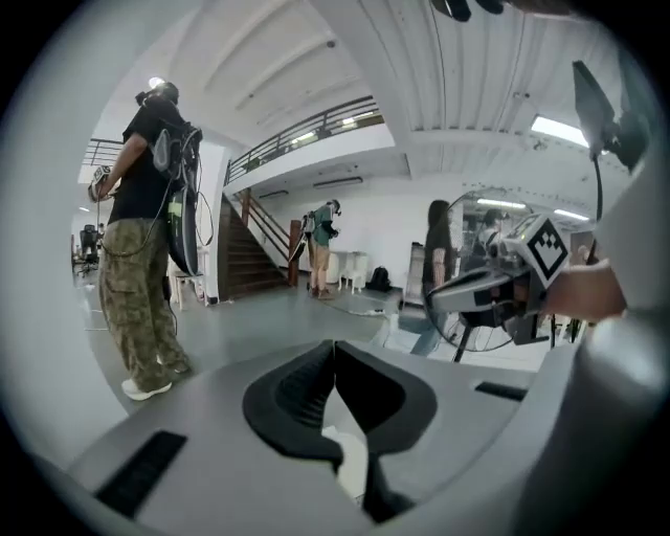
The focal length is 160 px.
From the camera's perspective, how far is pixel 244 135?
4.777 meters

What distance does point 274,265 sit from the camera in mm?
3326

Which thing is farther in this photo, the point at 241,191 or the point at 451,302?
the point at 241,191

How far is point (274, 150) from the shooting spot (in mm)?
3633

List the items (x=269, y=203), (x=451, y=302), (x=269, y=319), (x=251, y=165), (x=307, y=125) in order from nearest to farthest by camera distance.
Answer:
(x=451, y=302) < (x=269, y=319) < (x=307, y=125) < (x=251, y=165) < (x=269, y=203)

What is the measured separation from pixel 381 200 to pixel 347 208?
863 mm

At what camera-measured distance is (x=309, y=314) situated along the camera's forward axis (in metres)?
1.837

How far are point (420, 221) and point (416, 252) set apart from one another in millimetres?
668

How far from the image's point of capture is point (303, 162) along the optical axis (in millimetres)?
2770

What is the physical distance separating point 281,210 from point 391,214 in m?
3.409

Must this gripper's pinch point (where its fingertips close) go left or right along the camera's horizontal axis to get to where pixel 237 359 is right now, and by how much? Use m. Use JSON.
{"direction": "left", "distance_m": 0.678}

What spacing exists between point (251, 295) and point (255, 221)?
2.249 metres

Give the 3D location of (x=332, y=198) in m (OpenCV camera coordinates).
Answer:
(-0.017, -1.723, 3.906)

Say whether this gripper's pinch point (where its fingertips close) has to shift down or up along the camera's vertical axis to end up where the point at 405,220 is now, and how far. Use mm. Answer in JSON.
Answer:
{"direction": "up", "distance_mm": 994}

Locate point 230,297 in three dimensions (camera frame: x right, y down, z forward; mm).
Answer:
(-1453, 476, 1987)

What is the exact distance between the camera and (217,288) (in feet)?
5.875

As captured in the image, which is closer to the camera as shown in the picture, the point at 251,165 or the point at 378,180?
the point at 378,180

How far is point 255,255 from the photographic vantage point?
3.161 metres

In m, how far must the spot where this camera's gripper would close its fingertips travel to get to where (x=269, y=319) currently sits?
1.713

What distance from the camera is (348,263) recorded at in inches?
142.49

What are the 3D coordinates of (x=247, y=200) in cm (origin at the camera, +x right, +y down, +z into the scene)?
(-239.7, -180.2, 392.8)

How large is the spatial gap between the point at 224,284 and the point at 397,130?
10.004 ft

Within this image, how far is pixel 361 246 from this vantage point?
362.5cm

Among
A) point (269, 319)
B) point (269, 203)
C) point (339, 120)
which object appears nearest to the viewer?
point (269, 319)

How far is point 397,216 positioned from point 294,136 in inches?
127.31

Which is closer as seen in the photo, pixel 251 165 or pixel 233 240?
pixel 233 240

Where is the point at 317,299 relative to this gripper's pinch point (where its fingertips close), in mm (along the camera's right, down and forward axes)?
(-245, 496, 2279)
